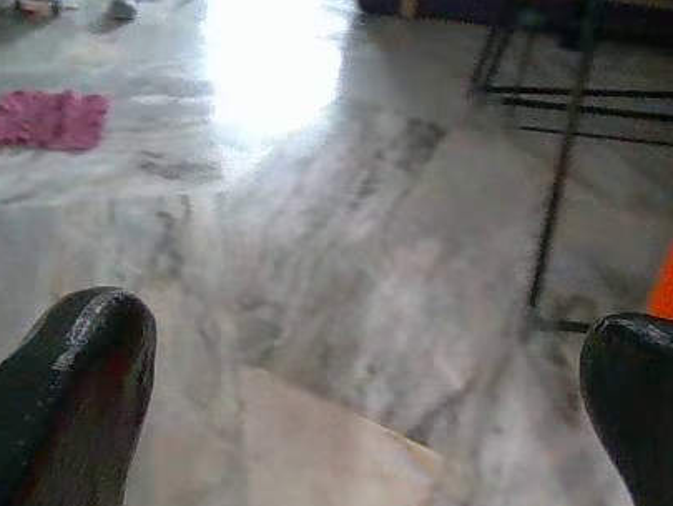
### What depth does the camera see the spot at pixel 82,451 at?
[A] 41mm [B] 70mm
B

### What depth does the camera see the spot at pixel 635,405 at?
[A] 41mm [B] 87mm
B

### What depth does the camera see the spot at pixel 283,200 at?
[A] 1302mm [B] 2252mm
A

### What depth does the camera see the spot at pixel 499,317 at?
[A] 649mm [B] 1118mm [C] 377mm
B

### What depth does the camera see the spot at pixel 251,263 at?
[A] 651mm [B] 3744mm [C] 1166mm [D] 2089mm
C

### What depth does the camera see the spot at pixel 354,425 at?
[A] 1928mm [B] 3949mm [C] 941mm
C

